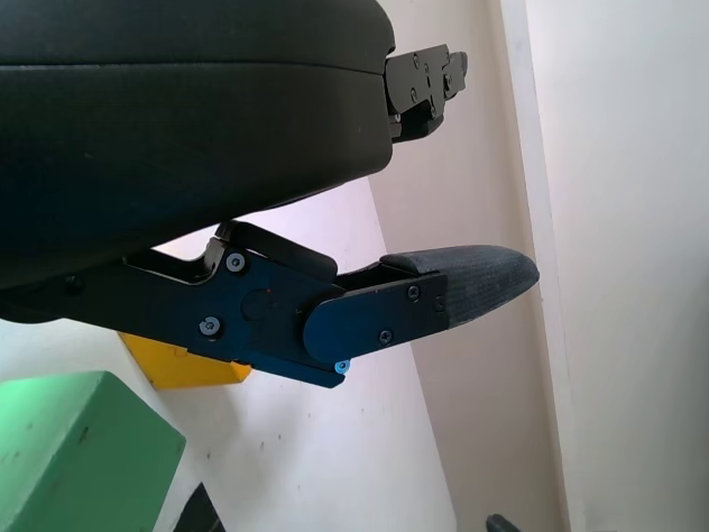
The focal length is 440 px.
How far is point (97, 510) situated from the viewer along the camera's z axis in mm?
116

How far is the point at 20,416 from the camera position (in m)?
0.128

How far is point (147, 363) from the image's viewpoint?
20.4 cm

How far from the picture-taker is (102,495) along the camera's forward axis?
0.119 meters

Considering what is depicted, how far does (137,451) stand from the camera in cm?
13.2

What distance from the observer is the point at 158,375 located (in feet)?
0.678

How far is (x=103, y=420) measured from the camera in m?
0.124

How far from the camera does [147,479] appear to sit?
13.3 centimetres
